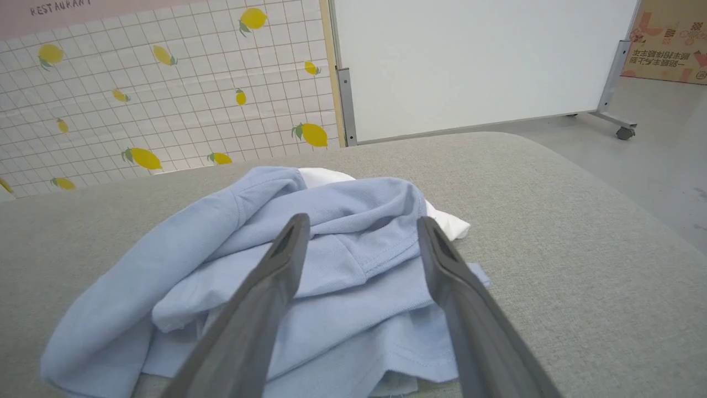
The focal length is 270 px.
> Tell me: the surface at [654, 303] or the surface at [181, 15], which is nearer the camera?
The surface at [654, 303].
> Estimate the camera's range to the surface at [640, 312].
Approximately 18 cm.
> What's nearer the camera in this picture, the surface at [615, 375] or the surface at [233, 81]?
The surface at [615, 375].
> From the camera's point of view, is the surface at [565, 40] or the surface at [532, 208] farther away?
The surface at [565, 40].
